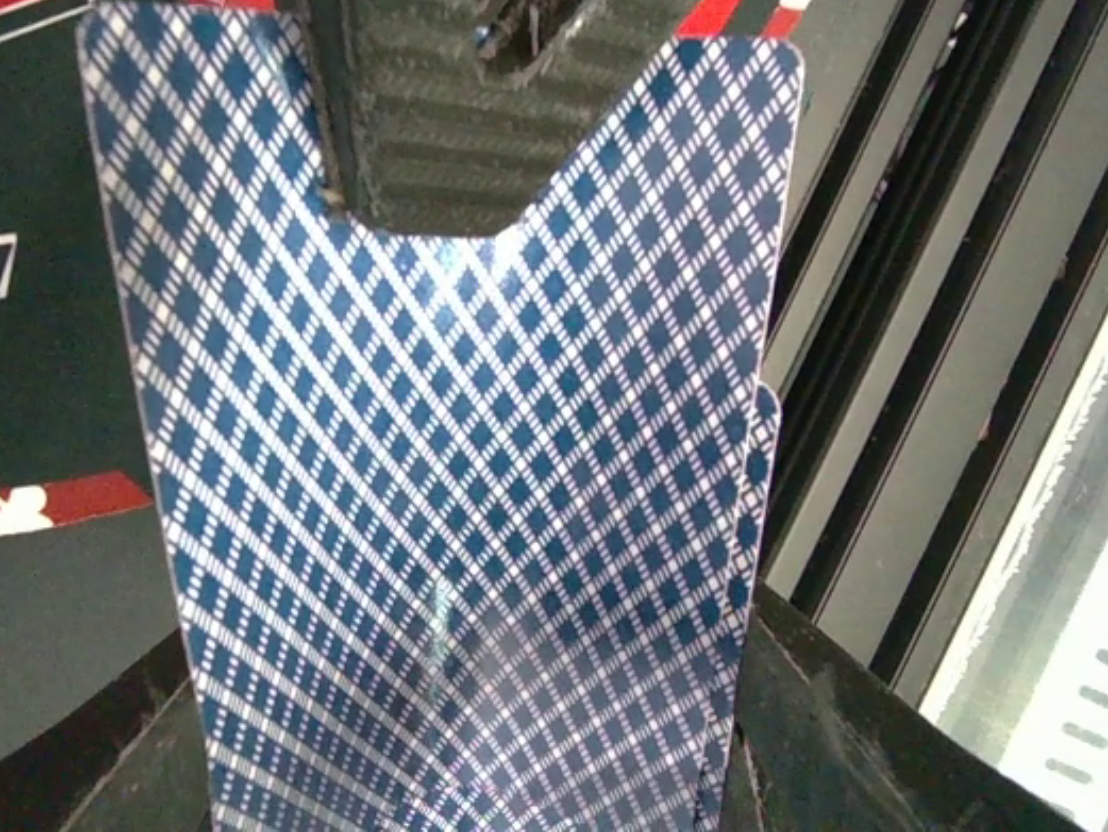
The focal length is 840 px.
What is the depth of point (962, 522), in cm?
22.1
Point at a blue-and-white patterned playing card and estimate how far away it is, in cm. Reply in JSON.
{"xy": [460, 501], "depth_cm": 7.5}
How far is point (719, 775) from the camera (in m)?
0.085
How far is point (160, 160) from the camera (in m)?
0.061
